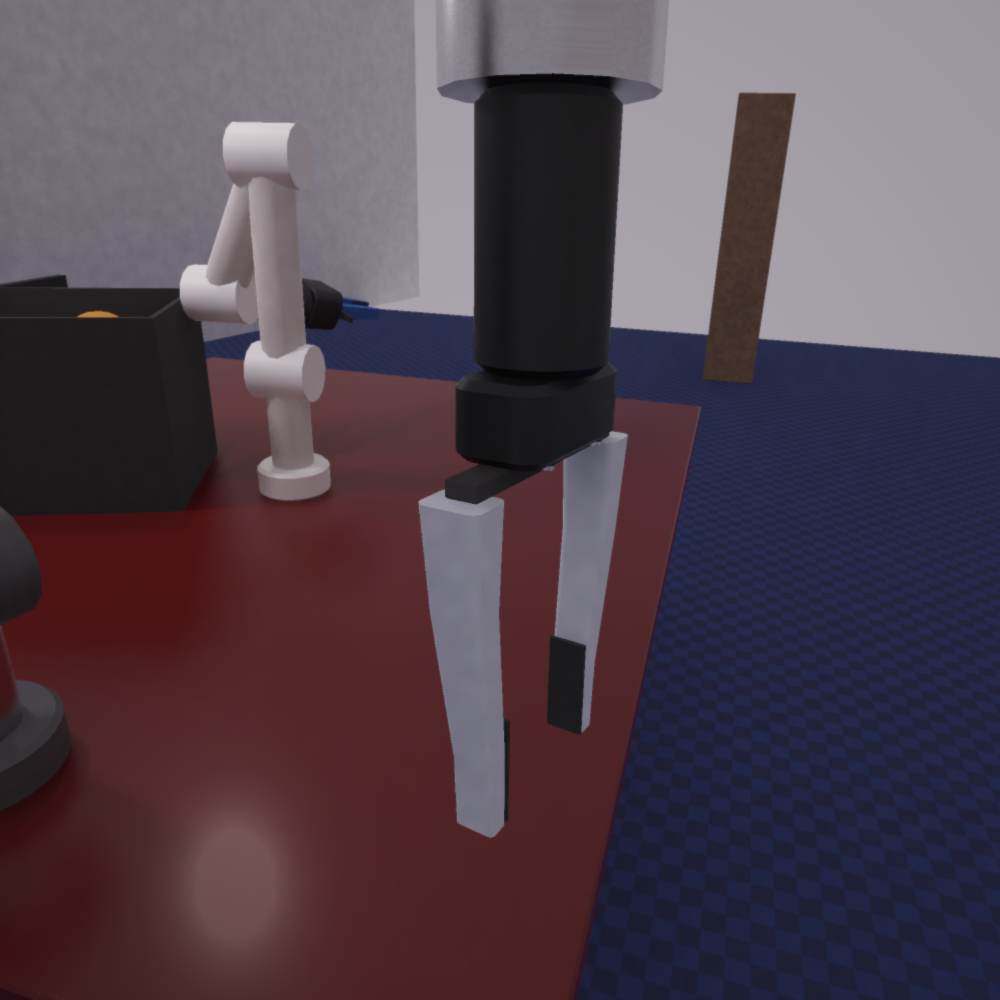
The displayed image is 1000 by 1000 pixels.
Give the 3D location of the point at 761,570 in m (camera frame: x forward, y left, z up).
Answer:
(2.133, -0.701, -0.189)

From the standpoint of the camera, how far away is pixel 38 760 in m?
0.507

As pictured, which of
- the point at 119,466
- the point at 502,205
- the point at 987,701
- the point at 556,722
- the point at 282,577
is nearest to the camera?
the point at 502,205

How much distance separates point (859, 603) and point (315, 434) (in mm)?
1468

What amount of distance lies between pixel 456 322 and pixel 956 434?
301.4cm

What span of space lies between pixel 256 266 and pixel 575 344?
2.375ft

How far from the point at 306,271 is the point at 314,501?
4440mm

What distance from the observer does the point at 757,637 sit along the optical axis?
1.833m

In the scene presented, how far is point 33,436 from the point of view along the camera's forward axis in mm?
858

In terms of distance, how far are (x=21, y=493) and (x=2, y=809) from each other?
489 mm

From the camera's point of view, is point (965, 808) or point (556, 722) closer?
point (556, 722)

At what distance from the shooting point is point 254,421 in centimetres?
121.9

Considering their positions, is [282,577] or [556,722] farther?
[282,577]

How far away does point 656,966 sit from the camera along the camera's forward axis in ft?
3.545

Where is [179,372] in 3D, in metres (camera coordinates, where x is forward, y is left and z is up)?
(0.916, 0.369, 0.147)

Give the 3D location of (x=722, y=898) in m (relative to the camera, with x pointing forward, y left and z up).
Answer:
(1.183, -0.331, -0.592)

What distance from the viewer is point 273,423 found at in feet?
3.033

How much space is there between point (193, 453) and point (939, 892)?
49.01 inches

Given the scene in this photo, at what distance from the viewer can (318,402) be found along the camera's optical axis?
4.326 feet

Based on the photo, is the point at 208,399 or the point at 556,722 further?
the point at 208,399

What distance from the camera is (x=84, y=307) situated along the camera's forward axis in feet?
3.261

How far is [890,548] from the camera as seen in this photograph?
2.273 meters

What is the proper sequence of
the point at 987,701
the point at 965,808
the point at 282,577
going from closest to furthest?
the point at 282,577
the point at 965,808
the point at 987,701
